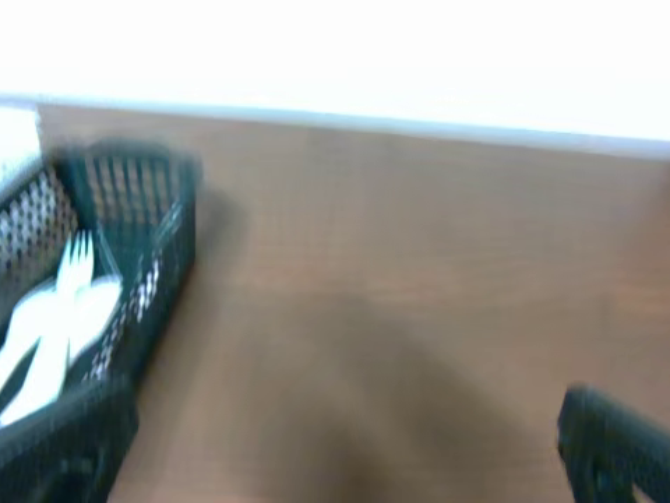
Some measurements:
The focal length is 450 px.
1. the depth at the surface at column 155, row 227?
0.413 m or so.
2. the depth at the surface at column 4, row 305?
0.345 m or so.
3. the depth at the surface at column 176, row 144?
0.550 m or so.
4. the depth at the surface at column 378, row 261?
0.428 m or so.
5. the depth at the surface at column 177, row 417?
0.302 m or so.
6. the depth at the surface at column 526, row 403?
0.329 m or so.
7. what is distance of the surface at column 501, row 217 to the camera
It's 0.496 m away.
8. If you measured straight from the surface at column 4, row 305 to the surface at column 501, row 217 with a ruler, what would you get?
Estimated: 0.466 m.
